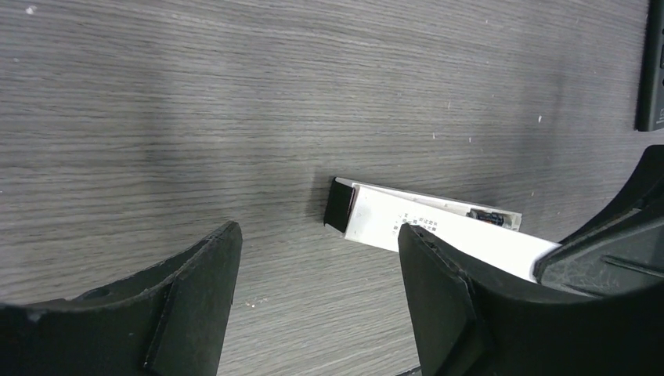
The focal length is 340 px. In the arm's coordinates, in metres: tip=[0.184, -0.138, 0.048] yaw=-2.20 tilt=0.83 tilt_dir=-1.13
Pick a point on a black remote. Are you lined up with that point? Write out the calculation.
Black remote: at (648, 102)
Where the gripper would land if it went straight down: (291, 211)
Error right in the picture: about 0.373 m
Error up in the picture: about 0.074 m
Picture right, in the arm's axes = (cos(yaw), sin(yaw)) = (cos(-2.20), sin(-2.20)) = (-0.589, -0.808)
Picture up, in the arm's axes = (-sin(yaw), cos(yaw)) = (0.808, -0.589)
Move = error right * picture right + error up * picture up = 0.373 * (-0.589, -0.808) + 0.074 * (0.808, -0.589) = (-0.160, -0.345) m
Target = tip + move = (0.184, -0.138) + (-0.160, -0.345) = (0.024, -0.483) m
Length of the move = sqrt((-0.160)^2 + (-0.345)^2) = 0.380 m
Lined up (within 0.02 m)? 0.380 >= 0.02, so no
